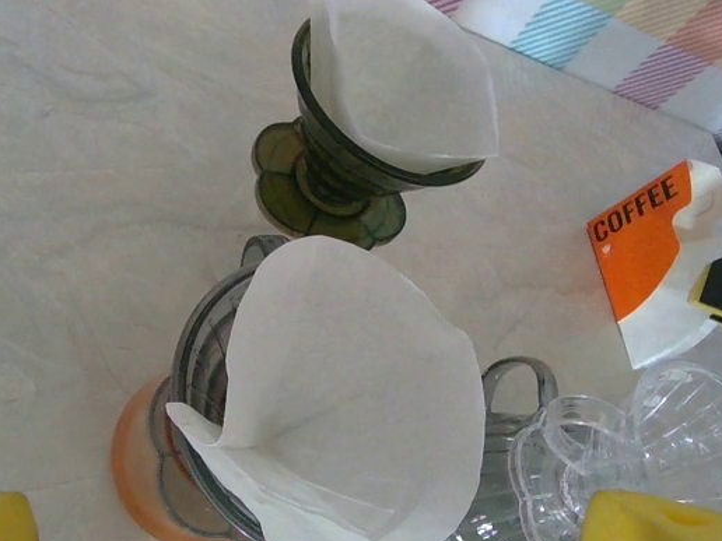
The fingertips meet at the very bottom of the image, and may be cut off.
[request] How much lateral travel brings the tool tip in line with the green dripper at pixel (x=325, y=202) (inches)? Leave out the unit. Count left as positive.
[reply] -0.5
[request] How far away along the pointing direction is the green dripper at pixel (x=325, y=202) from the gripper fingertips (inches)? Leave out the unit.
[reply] 9.2
